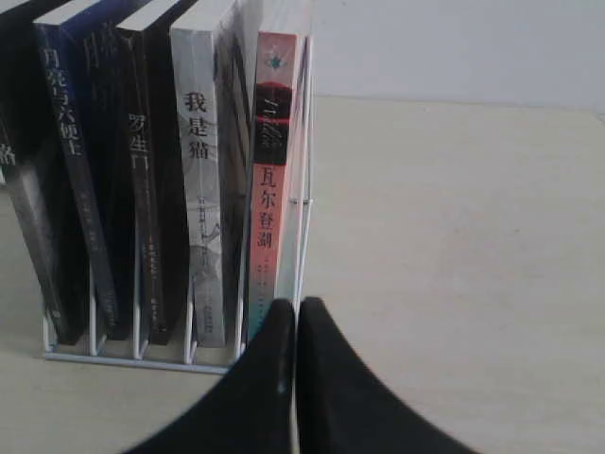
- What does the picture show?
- A row of books with Chinese titles on their spines stands in a white wire rack on a light wood-grain surface, with dark gripper fingers at the bottom of the view.
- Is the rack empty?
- No, the rack is holding several books.
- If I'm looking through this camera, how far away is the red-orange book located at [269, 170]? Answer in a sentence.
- It's 22 cm away.
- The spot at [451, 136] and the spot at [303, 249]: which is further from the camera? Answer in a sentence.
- The spot at [451, 136] is the farther one.
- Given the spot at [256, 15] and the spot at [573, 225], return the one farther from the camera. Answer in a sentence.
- The spot at [573, 225] is farther.
